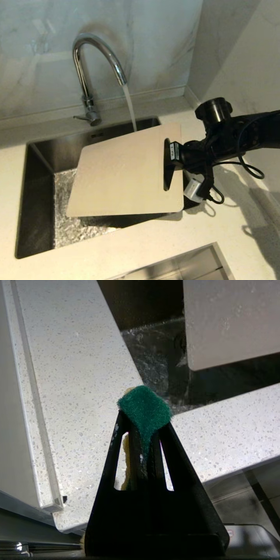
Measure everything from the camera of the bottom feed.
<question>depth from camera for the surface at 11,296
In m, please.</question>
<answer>The surface at 11,296 appears at a camera distance of 0.47 metres.</answer>
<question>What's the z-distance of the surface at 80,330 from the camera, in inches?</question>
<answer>From where the picture was taken, the surface at 80,330 is about 17 inches away.</answer>
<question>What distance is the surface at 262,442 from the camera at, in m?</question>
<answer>From the viewpoint of this photo, the surface at 262,442 is 0.34 metres away.</answer>
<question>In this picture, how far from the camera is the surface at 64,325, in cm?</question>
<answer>The z-distance from the camera to the surface at 64,325 is 44 centimetres.</answer>
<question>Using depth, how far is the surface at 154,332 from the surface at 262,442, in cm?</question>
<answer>The 3D distance between the surface at 154,332 and the surface at 262,442 comes to 51 centimetres.</answer>
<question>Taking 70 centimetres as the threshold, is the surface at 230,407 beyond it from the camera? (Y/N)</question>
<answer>N</answer>
